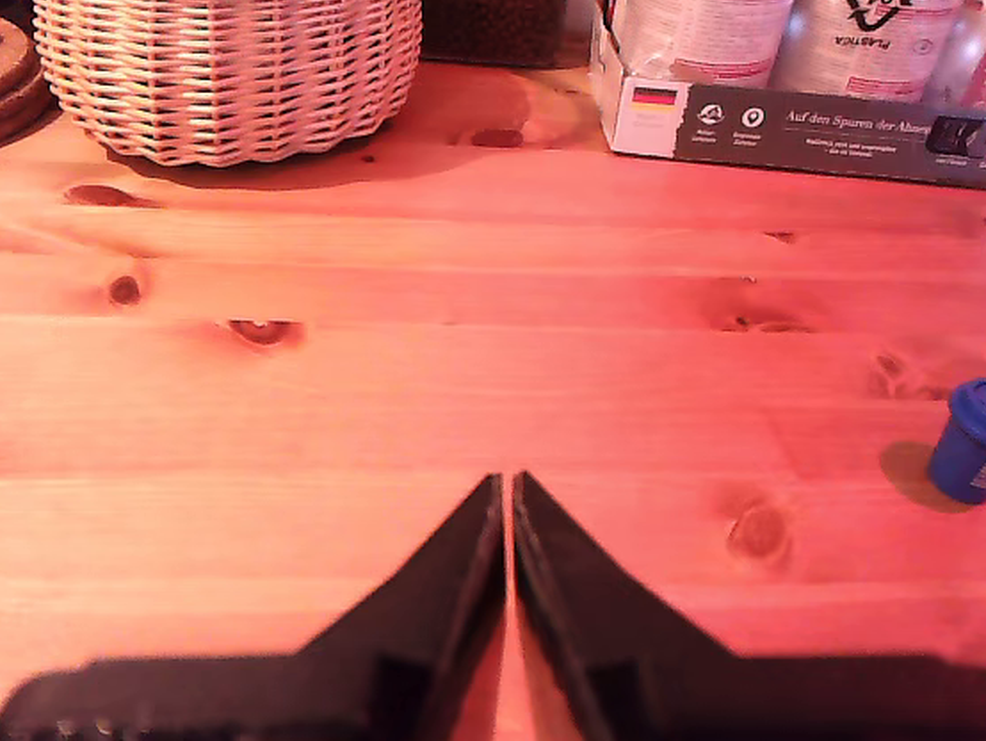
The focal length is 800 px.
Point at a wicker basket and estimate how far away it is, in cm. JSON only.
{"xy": [228, 36], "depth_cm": 37.3}
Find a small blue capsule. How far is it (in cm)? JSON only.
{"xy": [979, 440], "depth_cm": 28.0}
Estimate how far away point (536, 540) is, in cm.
10.2
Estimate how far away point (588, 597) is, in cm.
8.7
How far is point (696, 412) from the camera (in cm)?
32.6
